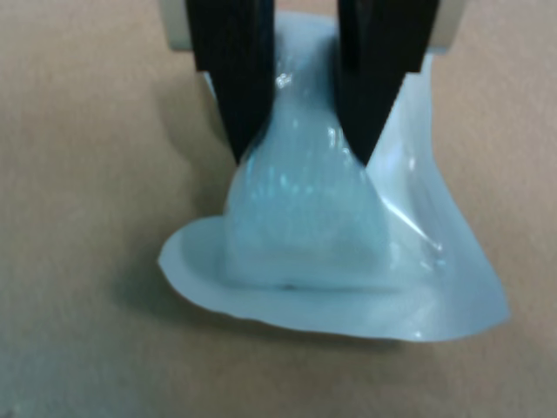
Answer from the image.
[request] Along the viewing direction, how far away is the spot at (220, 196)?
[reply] About 12.7 centimeters.
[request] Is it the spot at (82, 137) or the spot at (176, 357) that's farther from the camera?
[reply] The spot at (82, 137) is further away.
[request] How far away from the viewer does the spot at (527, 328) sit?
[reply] Roughly 12.1 centimeters.
